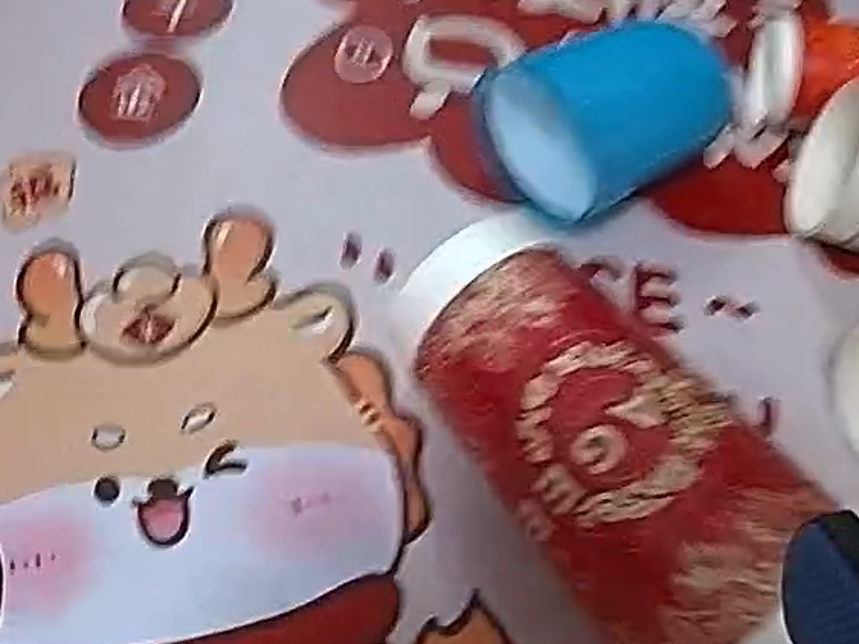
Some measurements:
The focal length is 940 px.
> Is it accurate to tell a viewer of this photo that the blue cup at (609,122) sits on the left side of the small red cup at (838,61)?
yes
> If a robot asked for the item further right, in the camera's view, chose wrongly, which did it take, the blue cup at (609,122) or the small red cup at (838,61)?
the blue cup
